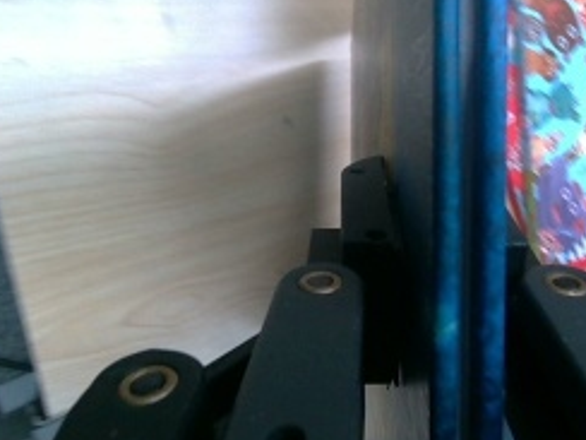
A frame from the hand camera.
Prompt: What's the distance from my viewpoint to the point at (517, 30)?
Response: Seen from the camera, the point at (517, 30) lies at a depth of 39.0 cm.

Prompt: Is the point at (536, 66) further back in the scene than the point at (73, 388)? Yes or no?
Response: Yes.

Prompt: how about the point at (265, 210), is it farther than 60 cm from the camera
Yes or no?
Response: No.

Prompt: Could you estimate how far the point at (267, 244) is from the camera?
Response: From where the picture was taken, the point at (267, 244) is about 34.4 cm away.

